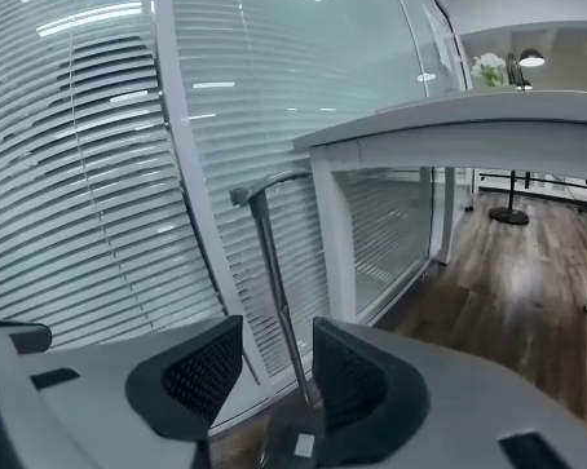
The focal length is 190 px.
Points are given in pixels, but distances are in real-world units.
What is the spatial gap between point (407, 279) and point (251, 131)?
1005 millimetres

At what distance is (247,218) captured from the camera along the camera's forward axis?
0.379 meters

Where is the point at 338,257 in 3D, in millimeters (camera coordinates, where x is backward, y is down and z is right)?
(-424, 51, 97)

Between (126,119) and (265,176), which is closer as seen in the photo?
(126,119)

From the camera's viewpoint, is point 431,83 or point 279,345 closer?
point 279,345

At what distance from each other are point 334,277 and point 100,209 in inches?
19.12

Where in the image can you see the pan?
(294,455)

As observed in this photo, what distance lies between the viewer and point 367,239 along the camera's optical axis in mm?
636

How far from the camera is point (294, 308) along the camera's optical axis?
506 mm

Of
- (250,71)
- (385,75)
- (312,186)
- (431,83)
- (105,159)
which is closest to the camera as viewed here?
(105,159)

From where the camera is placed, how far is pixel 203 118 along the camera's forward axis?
0.950ft

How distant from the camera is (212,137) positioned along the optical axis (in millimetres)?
307

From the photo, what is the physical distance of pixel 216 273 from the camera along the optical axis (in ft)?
1.110

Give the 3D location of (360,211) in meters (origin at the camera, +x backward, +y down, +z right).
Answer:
(-0.582, -0.070, 0.203)

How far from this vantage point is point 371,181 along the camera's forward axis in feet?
1.943

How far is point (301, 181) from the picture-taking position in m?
0.438

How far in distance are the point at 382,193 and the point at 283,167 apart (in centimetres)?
40.0

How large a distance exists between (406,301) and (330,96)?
0.914 m
